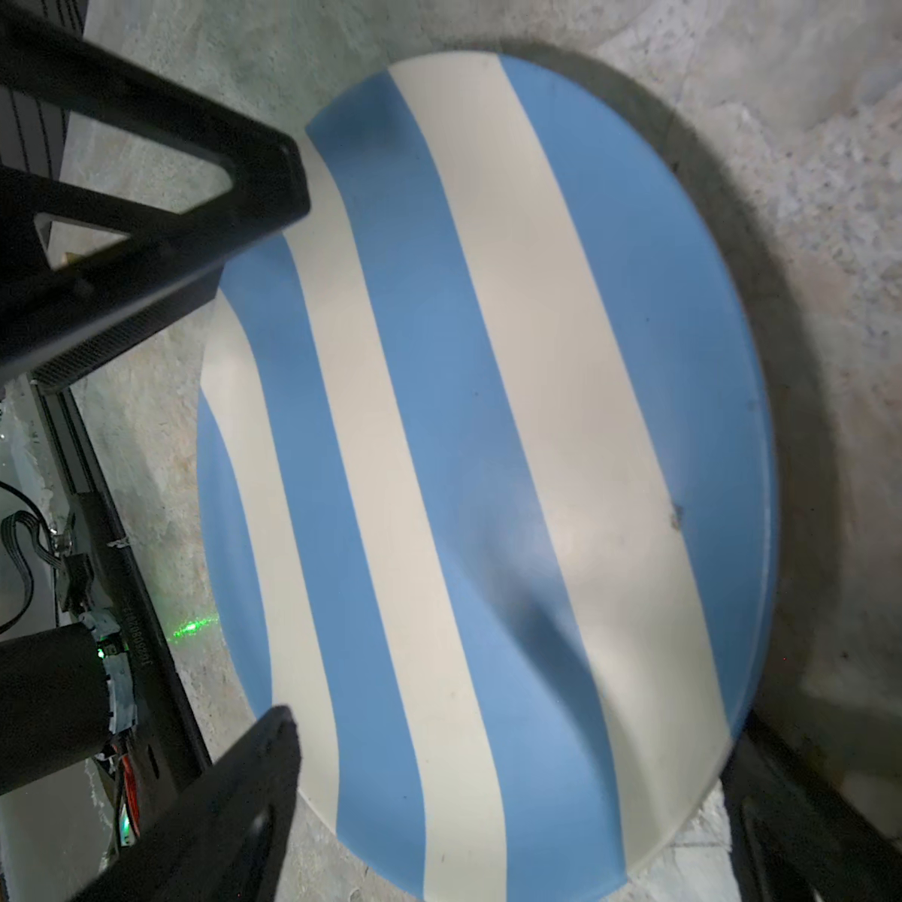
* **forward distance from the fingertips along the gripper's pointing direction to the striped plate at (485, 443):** 5 centimeters
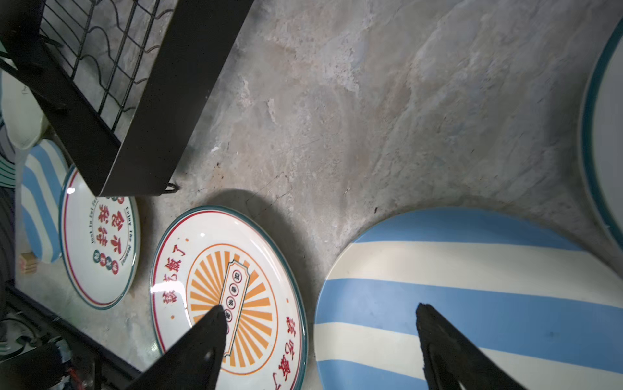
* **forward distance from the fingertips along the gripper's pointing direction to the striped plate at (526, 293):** 3 centimeters
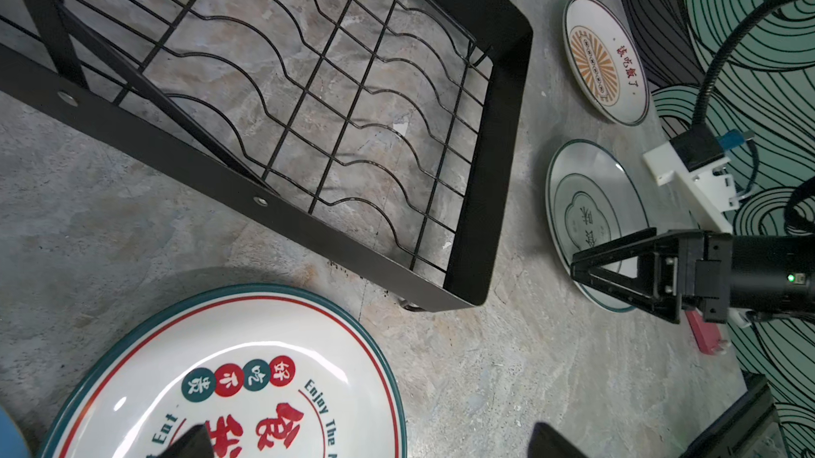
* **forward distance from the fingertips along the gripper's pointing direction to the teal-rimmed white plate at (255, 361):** 10 centimeters
